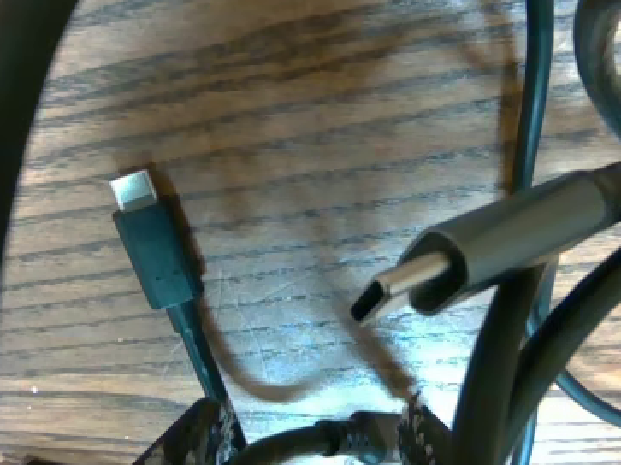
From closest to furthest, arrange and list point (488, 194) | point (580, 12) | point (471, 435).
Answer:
point (471, 435), point (580, 12), point (488, 194)

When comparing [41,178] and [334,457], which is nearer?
[41,178]

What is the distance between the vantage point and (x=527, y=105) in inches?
4.12

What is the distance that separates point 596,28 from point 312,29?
0.158 feet

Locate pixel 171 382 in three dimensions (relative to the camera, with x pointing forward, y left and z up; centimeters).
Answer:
(13.8, 3.4, -3.7)

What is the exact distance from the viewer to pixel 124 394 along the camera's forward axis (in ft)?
0.459

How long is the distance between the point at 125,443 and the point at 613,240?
5.07 inches

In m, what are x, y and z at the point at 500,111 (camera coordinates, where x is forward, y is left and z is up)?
(0.107, -0.037, 0.023)

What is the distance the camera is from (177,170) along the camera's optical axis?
0.115 metres

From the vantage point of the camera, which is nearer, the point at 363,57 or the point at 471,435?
the point at 471,435

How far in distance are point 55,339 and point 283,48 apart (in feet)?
0.286

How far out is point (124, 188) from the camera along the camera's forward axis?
11.5cm

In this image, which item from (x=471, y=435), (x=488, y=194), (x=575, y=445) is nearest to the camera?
(x=471, y=435)

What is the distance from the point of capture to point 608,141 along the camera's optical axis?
108 millimetres

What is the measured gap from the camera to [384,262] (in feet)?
0.397

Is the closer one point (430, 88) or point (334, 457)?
point (430, 88)

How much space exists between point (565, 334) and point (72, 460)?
0.132 m

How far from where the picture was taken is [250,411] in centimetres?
14.0

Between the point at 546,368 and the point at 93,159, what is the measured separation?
0.093 m

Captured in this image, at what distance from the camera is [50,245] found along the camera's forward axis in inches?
4.87

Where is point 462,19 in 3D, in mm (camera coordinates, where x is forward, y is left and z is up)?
(100, -28, 39)

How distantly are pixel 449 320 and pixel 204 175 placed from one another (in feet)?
0.207

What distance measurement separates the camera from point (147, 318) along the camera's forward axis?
13.0cm
